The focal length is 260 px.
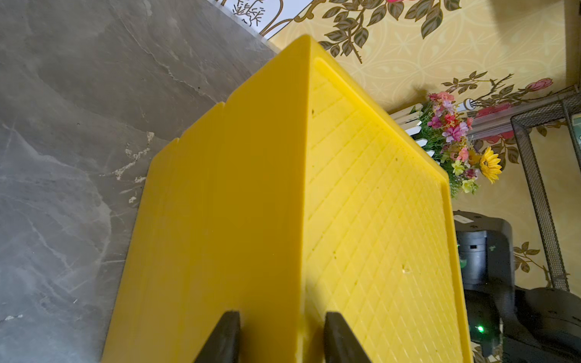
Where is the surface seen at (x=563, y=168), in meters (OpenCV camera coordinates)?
(0.613, -0.028, 0.610)

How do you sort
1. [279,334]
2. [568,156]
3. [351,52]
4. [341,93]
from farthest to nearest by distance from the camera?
[568,156]
[351,52]
[341,93]
[279,334]

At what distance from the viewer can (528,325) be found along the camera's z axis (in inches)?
9.15

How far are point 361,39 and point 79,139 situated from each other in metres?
0.451

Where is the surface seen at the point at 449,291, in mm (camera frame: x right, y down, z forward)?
(110, 72, 183)

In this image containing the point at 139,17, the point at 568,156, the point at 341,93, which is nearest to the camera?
the point at 341,93

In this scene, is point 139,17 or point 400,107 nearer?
point 139,17

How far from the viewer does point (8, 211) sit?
0.185 metres

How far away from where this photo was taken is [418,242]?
0.551ft

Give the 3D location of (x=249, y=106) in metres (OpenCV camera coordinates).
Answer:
(-0.022, -0.037, 0.134)

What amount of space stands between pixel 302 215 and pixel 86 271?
22.8cm

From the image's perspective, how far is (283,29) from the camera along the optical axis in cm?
44.6

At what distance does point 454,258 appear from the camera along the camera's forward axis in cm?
19.7

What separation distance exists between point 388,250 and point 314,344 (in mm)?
74

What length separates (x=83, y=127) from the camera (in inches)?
9.00

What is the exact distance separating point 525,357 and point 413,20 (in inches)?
17.29

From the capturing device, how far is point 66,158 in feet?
0.707

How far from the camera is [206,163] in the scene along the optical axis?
0.501 ft

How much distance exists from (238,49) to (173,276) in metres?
0.337

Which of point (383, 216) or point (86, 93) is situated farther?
point (86, 93)

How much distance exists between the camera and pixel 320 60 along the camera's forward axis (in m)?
0.118

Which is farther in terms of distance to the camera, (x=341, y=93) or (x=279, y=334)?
(x=341, y=93)

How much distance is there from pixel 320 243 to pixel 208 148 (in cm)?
9.3
